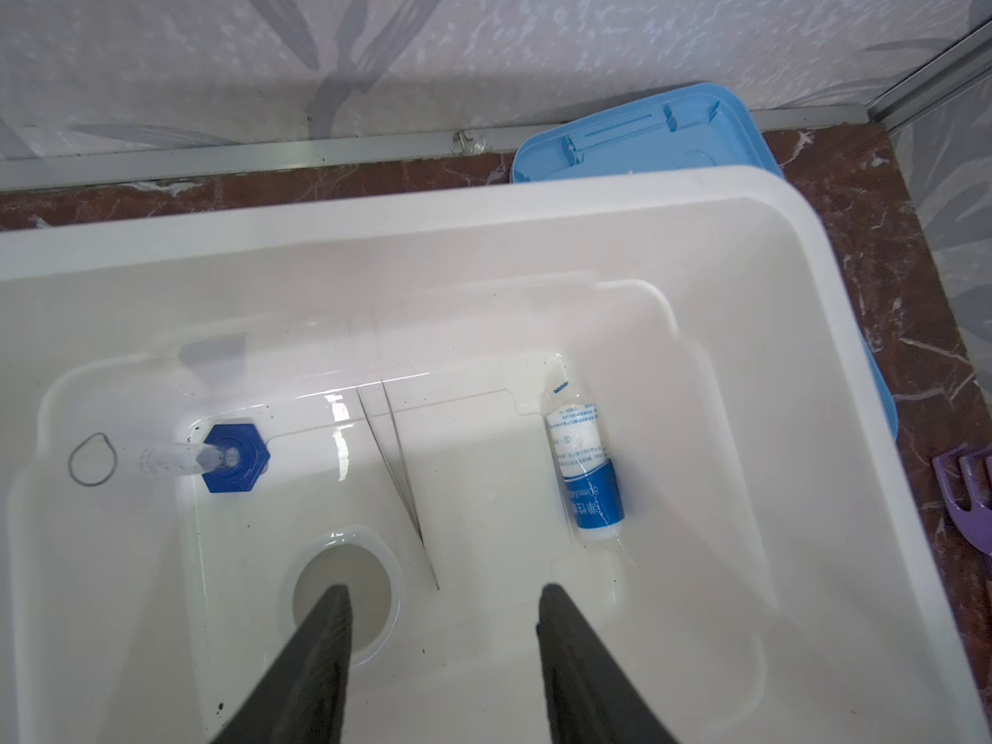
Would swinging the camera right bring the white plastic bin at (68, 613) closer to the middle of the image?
No.
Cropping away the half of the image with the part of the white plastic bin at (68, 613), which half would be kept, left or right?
Right.
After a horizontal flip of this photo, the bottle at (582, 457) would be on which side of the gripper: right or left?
Left.
